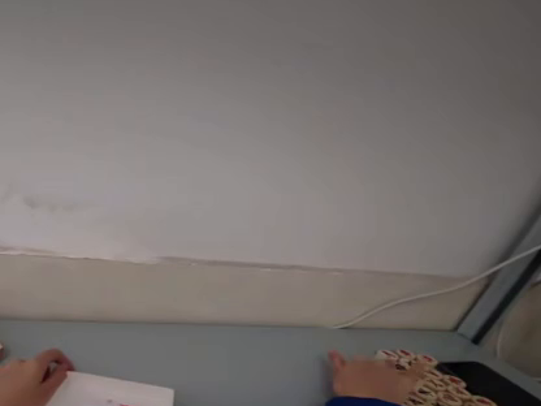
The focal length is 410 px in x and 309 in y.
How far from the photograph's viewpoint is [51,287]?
1.527 feet

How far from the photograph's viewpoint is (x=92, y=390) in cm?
36.0

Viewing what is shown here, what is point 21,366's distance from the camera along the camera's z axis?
311 mm

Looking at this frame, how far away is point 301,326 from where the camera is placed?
2.150 feet

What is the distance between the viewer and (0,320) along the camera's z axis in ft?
1.51
